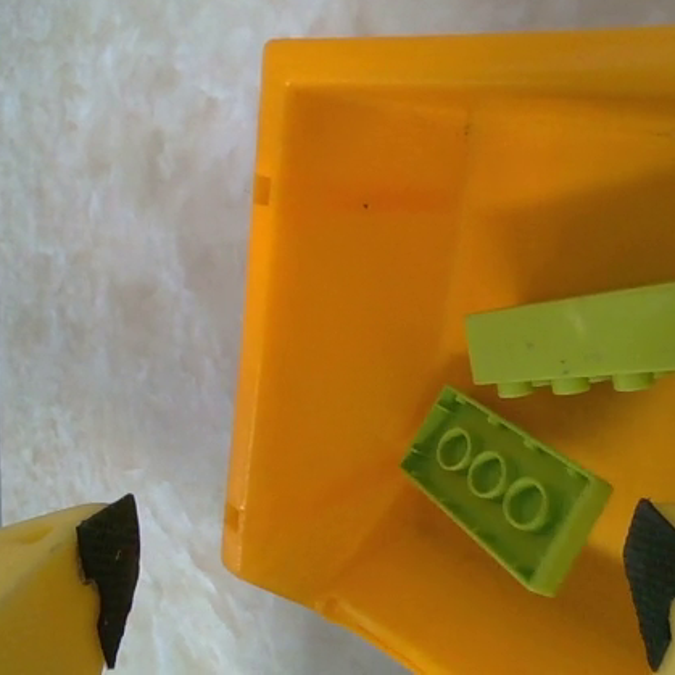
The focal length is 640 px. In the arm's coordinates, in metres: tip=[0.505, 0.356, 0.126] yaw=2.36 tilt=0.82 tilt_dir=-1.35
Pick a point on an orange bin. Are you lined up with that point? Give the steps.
Orange bin: at (445, 179)
Where the gripper would land if lowered vertically: (641, 407)
Offset right in the image ≈ -0.055 m
Offset up in the image ≈ 0.067 m
Image right, in the arm's axes = (cos(yaw), sin(yaw)) = (cos(2.36), sin(2.36)) = (-0.710, 0.704)
Image up, in the arm's axes = (-sin(yaw), cos(yaw)) = (-0.704, -0.710)
Move = offset right × image right + offset up × image up = -0.055 × (-0.710, 0.704) + 0.067 × (-0.704, -0.710) = (-0.008, -0.086) m
Goal = tip + move = (0.505, 0.356) + (-0.008, -0.086) = (0.497, 0.270) m
Length of the move = √((-0.008)² + (-0.086)²) = 0.086 m
Lined up (within 0.02 m)? 0.086 ≥ 0.02, so no
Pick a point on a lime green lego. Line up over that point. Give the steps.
Lime green lego: at (527, 505)
Where the gripper would land if lowered vertically: (641, 407)
Offset right in the image ≈ -0.022 m
Offset up in the image ≈ -0.026 m
Image right, in the arm's axes = (cos(yaw), sin(yaw)) = (cos(2.36), sin(2.36)) = (-0.710, 0.704)
Image up, in the arm's axes = (-sin(yaw), cos(yaw)) = (-0.704, -0.710)
Move = offset right × image right + offset up × image up = -0.022 × (-0.710, 0.704) + (-0.026) × (-0.704, -0.710) = (0.034, 0.003) m
Goal = tip + move = (0.505, 0.356) + (0.034, 0.003) = (0.539, 0.359) m
Length of the move = √(0.034² + 0.003²) = 0.034 m
Lined up before moving (within 0.02 m)? 0.034 ≥ 0.02, so no
